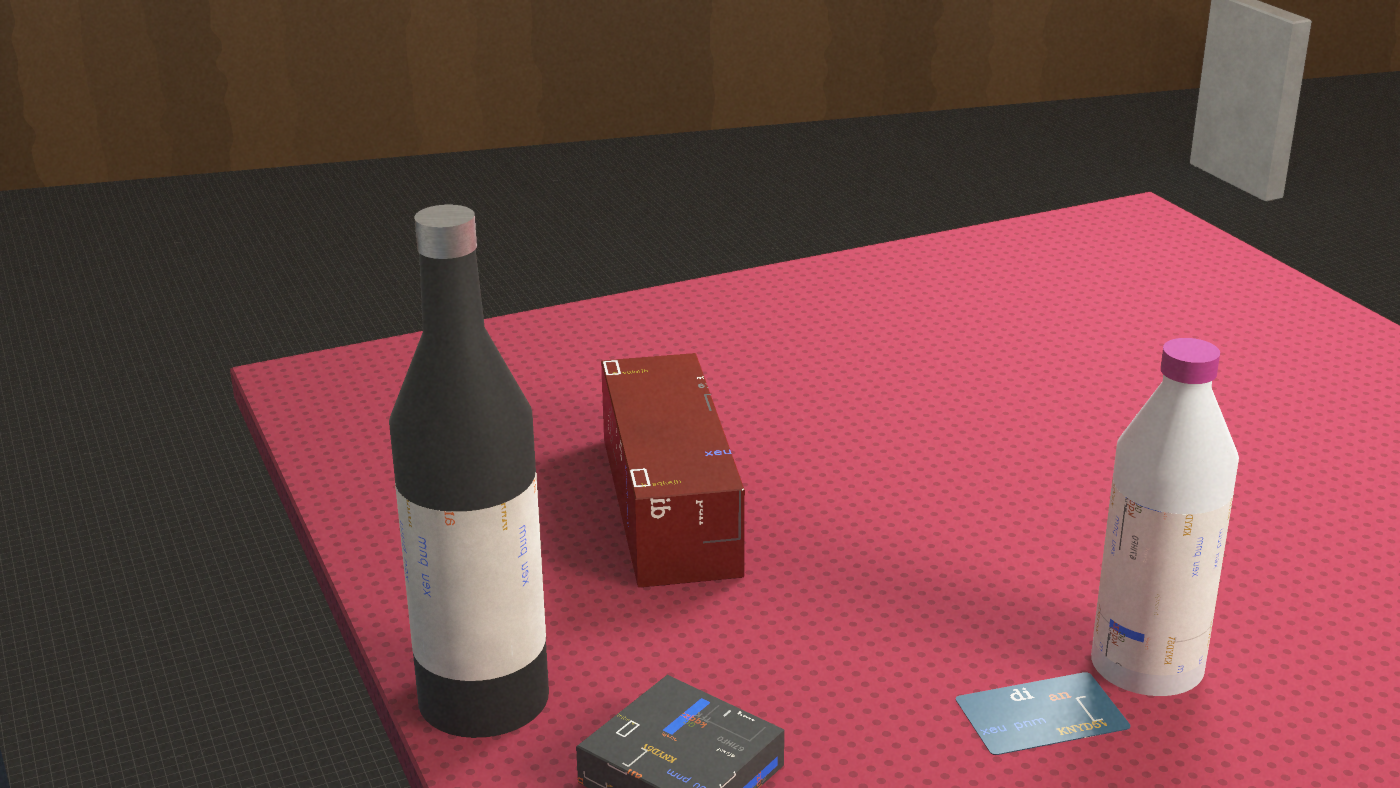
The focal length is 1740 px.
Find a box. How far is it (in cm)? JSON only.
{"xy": [680, 743], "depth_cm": 93.4}
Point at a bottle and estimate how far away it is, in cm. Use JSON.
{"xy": [1166, 530], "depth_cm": 95.7}
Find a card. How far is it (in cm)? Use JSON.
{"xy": [1041, 713], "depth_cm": 99.5}
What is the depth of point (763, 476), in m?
1.232
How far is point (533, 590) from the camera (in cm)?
96.0
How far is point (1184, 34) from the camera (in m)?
4.713
